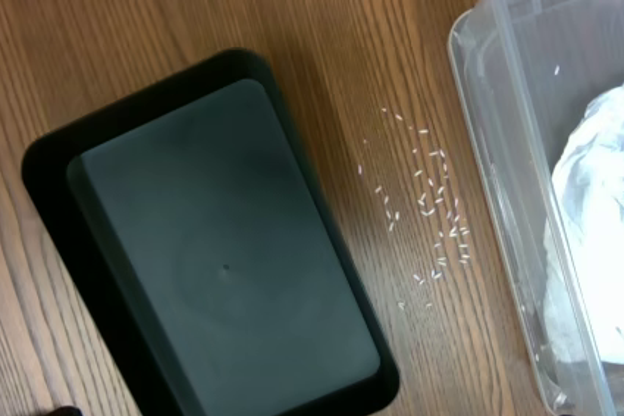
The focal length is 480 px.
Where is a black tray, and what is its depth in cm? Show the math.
Location: (172, 184)
Endpoints: (96, 322), (331, 217)
Size in the image = √((331 - 96)² + (322 - 217)²) = 257 px
Actual size ≈ 19.1 cm
Depth = focal length × actual size / size in the image = 480 × 19.1 / 257 = 35.7 cm
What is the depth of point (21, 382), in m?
0.392
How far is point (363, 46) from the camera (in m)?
0.347
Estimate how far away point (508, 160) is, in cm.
35.4
